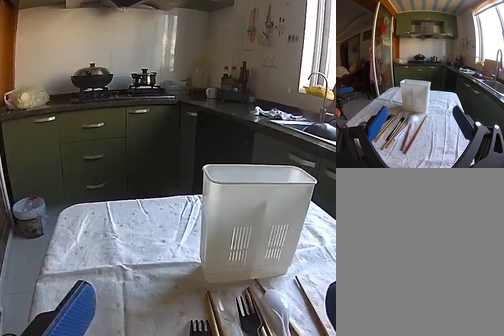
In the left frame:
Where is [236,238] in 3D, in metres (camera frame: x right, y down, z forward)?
(0.087, 0.088, 0.339)

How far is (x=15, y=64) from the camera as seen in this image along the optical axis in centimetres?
194.5

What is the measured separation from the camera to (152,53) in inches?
91.89

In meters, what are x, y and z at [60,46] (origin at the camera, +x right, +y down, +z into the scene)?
(-0.908, -1.013, 2.037)

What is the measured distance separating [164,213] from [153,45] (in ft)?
6.937

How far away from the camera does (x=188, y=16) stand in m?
2.319

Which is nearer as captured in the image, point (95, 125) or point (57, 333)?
point (57, 333)

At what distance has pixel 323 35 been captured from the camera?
145.8 cm

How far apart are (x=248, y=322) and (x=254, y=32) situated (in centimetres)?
212.4

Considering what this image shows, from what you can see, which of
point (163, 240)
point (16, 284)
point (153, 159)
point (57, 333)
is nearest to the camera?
point (57, 333)

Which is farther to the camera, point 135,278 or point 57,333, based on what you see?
point 135,278

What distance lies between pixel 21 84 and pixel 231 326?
7.670ft

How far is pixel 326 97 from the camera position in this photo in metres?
1.396

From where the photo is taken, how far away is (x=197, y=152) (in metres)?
1.799

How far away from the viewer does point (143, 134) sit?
1.977 meters

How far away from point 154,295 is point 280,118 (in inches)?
47.58

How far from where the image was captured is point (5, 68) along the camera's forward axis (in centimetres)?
173.4

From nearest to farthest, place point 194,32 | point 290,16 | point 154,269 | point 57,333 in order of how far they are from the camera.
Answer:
point 57,333 → point 154,269 → point 290,16 → point 194,32

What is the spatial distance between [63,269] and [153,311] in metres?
0.161

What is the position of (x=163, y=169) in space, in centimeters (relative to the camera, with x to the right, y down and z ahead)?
(-4.0, 1.1, 212.8)

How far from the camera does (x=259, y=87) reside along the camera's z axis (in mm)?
1971

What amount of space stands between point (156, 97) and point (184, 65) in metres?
0.731

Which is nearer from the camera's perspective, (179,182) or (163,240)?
(163,240)
